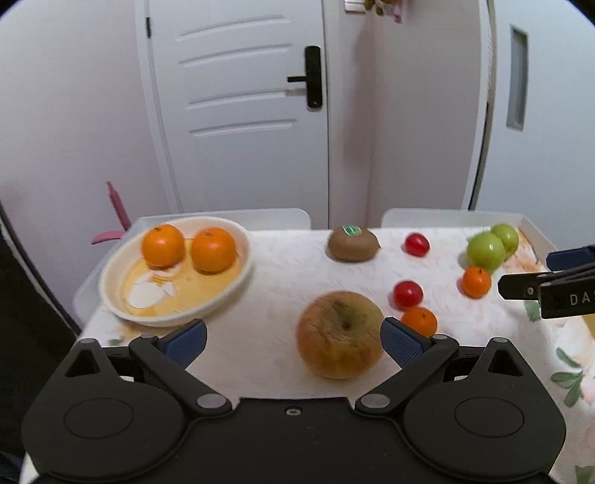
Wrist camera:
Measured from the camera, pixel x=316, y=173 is 47.1 inches away.
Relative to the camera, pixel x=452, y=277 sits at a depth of 11.8 inches.
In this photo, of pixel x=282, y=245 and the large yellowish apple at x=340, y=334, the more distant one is pixel x=282, y=245.
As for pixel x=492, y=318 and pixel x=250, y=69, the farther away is pixel x=250, y=69.
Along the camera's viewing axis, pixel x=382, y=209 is 40.0 inches out.
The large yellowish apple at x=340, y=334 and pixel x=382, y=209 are 36.1 inches apart.
